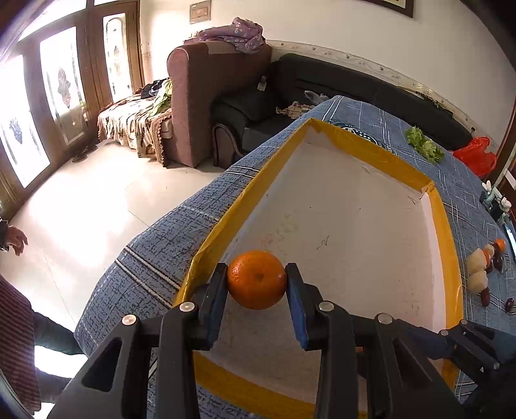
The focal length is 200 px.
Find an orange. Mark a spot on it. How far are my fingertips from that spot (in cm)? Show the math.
Where the fingertips would meet: pixel (256, 268), depth ≈ 13.1 cm
Orange: pixel (257, 275), depth ≈ 10.0 cm
Forward = object depth - fingertip depth = 10.0 - 13.1 = -3.1 cm
Right of the fingertips ≈ 0.0 cm
Down from the fingertips ≈ -0.4 cm
Straight-line distance = sqrt(forward^2 + right^2 + down^2) = sqrt((-3.1)^2 + 0.0^2 + (-0.4)^2) = 3.1 cm
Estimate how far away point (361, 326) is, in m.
0.065
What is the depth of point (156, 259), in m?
0.144
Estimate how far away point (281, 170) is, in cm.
22.3
